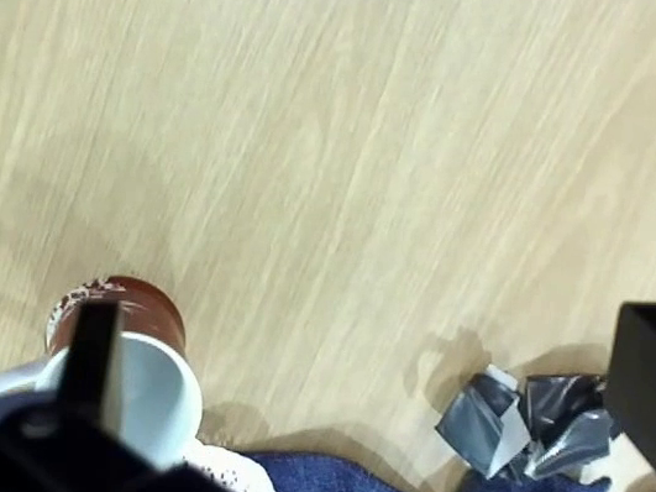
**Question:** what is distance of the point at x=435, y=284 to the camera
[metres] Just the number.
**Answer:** 0.619

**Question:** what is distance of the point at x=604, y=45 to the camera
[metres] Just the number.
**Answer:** 0.598

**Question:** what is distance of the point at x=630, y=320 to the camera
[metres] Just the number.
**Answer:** 0.164

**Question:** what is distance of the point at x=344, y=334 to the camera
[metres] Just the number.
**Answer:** 0.613

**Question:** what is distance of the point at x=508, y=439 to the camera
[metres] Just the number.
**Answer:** 0.600

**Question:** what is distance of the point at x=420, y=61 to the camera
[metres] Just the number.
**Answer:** 0.571

